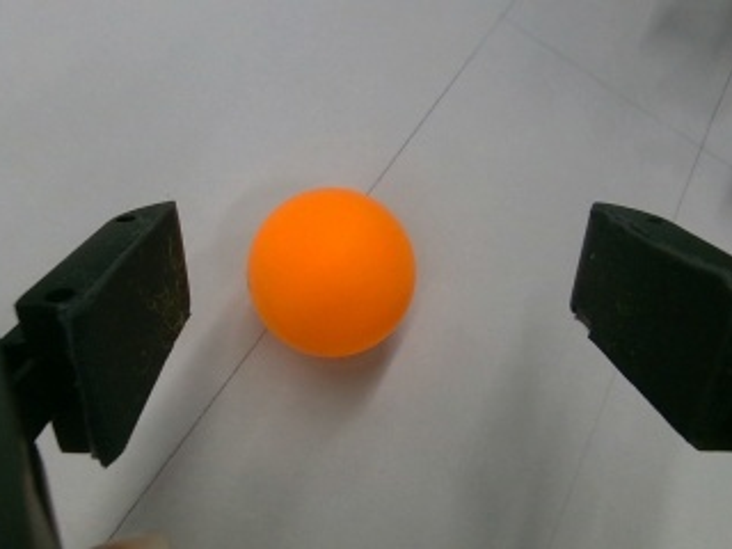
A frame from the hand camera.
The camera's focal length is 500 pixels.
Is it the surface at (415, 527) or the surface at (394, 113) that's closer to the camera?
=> surface at (415, 527)
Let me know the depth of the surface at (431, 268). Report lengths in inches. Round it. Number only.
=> 6
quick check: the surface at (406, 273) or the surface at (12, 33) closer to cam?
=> surface at (406, 273)
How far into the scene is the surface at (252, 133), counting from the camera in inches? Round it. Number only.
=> 6
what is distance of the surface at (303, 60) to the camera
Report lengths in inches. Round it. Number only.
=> 7
